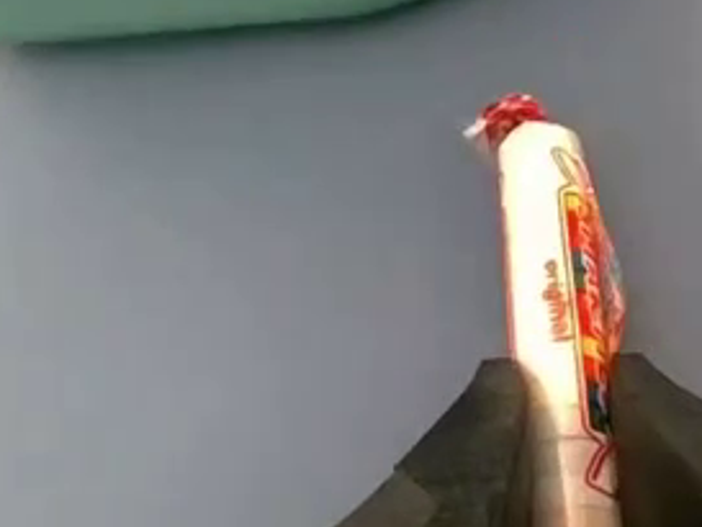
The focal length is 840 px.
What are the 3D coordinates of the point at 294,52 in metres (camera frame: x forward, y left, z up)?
(0.166, 0.010, 0.041)

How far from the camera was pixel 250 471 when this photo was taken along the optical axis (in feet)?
0.413

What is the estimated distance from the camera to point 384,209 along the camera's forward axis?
140 millimetres

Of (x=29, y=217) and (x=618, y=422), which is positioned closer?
(x=618, y=422)

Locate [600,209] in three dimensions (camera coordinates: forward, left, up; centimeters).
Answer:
(12.4, -3.8, 0.8)

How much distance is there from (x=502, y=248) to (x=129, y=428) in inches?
2.57

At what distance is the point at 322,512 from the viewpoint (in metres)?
0.118

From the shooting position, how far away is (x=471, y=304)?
125 millimetres

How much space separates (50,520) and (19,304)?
0.043 m

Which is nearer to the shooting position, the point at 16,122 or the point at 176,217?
the point at 176,217

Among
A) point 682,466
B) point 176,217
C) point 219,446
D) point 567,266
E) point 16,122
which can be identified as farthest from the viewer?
point 16,122

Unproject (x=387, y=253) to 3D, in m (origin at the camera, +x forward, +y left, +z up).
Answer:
(0.136, -0.006, 0.002)

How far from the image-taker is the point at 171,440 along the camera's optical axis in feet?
0.439

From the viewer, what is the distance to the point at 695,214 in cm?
11.8

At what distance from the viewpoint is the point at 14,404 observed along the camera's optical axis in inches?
5.87

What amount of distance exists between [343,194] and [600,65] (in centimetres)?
4.9

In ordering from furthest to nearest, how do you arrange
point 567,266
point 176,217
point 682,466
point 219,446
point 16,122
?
point 16,122, point 176,217, point 219,446, point 567,266, point 682,466

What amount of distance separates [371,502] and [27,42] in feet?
0.500

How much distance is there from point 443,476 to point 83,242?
109 mm

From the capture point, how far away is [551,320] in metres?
0.105

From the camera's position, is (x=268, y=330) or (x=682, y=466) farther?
(x=268, y=330)

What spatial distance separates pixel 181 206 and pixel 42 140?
42 mm

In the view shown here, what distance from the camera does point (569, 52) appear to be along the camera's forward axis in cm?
14.1
